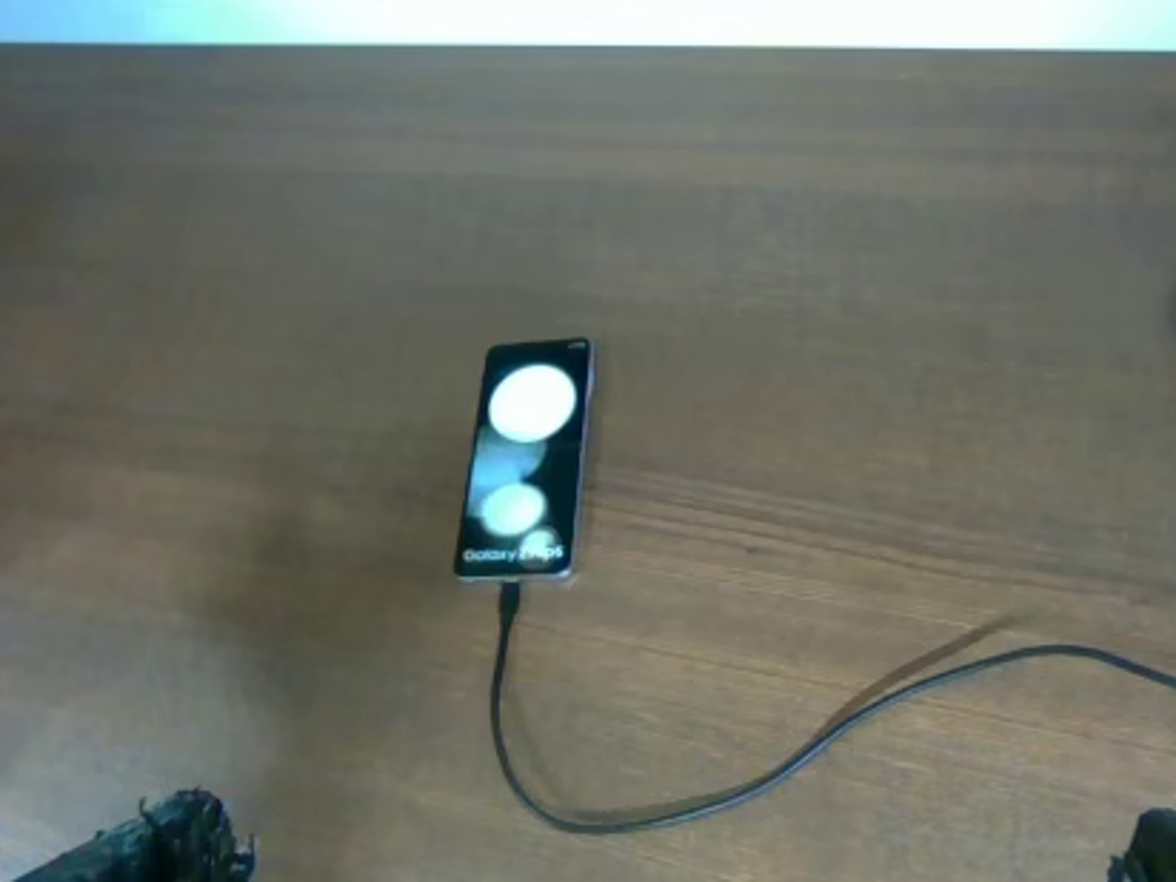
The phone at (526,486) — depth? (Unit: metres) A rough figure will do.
Around 0.56 m
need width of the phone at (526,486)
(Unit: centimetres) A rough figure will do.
Around 7 cm
